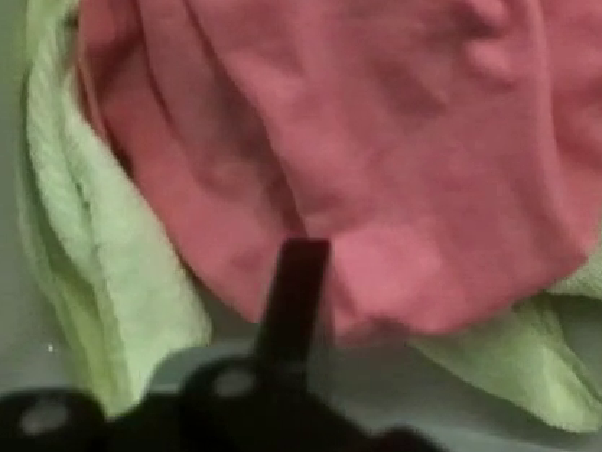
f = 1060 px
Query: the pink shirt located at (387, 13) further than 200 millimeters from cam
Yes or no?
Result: Yes.
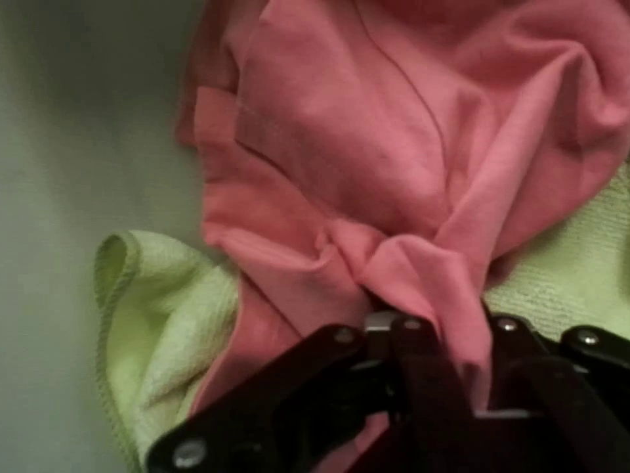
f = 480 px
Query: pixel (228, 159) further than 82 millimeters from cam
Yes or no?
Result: Yes.
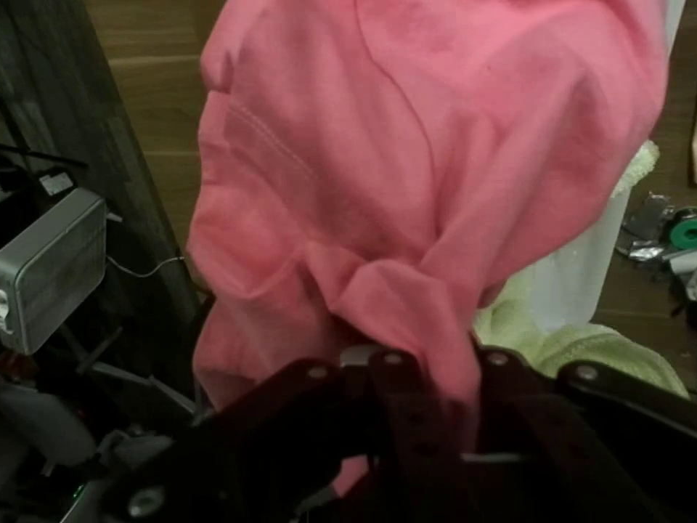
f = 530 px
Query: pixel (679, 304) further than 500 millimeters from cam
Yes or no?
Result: Yes.
